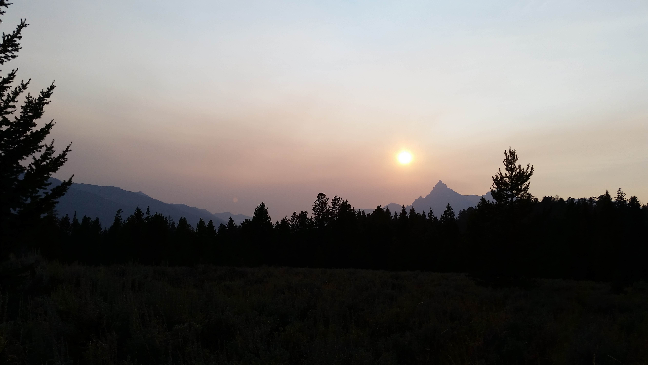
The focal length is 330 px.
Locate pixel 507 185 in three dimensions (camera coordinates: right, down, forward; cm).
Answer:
(1007, 16, 1806)

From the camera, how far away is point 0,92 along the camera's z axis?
7867 millimetres

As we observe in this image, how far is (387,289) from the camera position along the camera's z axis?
1146 cm

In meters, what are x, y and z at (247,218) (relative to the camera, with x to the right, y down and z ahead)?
(-15.68, 7.31, 67.50)

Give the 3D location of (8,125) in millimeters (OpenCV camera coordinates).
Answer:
(-7585, -1371, 7898)

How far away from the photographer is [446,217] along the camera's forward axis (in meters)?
63.8

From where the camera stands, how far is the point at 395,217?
65.6 meters

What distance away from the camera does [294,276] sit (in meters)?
16.1

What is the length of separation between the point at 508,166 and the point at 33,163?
1998 centimetres

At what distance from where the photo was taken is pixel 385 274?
66.4 feet

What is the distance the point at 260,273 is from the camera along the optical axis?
16.0 m

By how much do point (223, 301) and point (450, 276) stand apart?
17754 mm

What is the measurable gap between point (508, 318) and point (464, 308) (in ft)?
5.10

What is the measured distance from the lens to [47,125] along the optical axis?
8.23 m

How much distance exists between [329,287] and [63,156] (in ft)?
28.5

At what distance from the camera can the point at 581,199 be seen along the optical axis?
199ft
